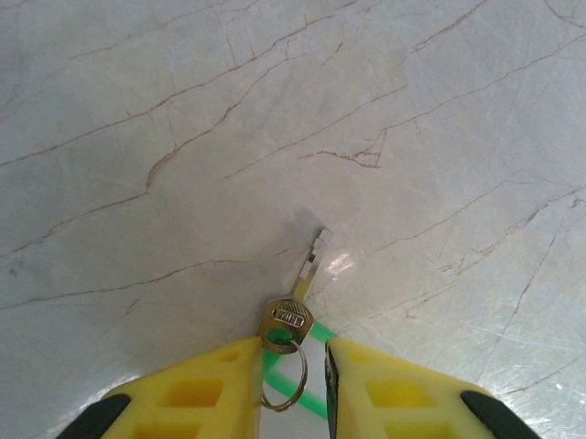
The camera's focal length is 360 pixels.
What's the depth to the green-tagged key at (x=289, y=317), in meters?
0.096 meters
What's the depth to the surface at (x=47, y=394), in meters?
0.087 meters
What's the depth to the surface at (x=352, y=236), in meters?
0.099 meters
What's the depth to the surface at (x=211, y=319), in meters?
0.094 meters
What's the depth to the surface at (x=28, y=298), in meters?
0.081 meters
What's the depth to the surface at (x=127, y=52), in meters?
0.075 meters
